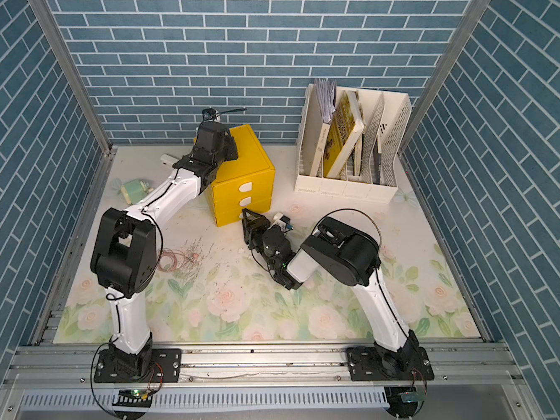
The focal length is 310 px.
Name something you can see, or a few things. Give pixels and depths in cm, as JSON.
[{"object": "yellow cover book", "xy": [346, 126], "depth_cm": 97.9}, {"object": "aluminium base rail", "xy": [39, 381], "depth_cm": 73.4}]
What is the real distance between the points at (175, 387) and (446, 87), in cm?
117.5
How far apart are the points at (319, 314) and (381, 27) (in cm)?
84.5
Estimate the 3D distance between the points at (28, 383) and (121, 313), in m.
0.429
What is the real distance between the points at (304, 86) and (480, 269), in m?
0.751
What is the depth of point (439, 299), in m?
0.867
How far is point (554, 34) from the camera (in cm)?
65.8
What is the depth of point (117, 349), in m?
0.640
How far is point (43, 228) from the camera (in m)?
0.875
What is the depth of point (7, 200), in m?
0.738
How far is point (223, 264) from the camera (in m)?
0.923
